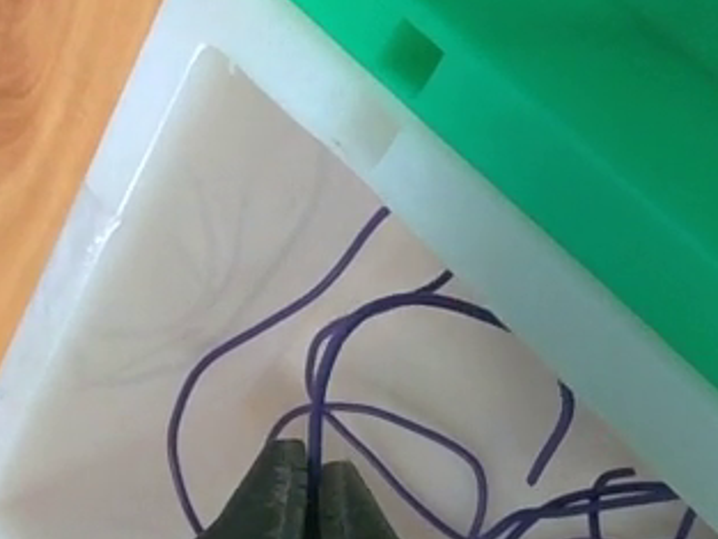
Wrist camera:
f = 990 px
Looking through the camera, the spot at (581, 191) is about 10.2 cm away.
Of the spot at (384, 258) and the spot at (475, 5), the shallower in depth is the spot at (475, 5).
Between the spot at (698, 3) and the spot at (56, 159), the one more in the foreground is the spot at (698, 3).
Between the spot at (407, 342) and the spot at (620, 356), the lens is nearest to the spot at (620, 356).
